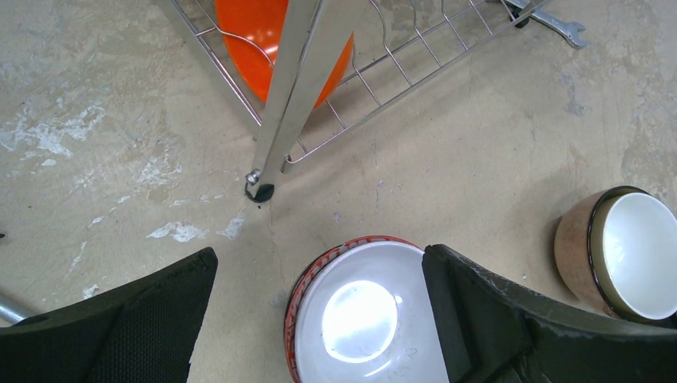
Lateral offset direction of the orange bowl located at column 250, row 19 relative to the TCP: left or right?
Left, that's it.
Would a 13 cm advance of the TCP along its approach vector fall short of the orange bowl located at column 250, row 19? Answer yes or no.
yes
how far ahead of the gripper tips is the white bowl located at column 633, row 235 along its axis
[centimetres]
11.4 cm in the pointing direction.
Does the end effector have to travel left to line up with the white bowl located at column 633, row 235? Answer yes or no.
no
